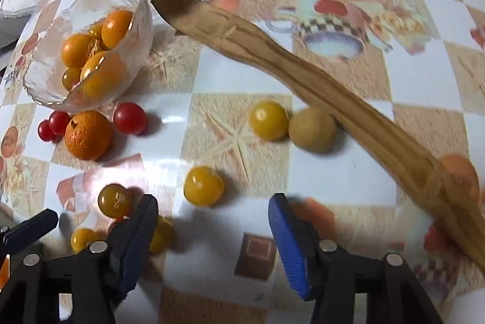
- object width the glossy yellow cherry tomato seen at [267, 117]: 2.1 centimeters
- lens-to-round tan rough-skinned fruit seen at [313, 128] distance: 11.1 centimeters
- the glossy yellow cherry tomato seen at [267, 117] z distance from camera: 12.3 centimeters
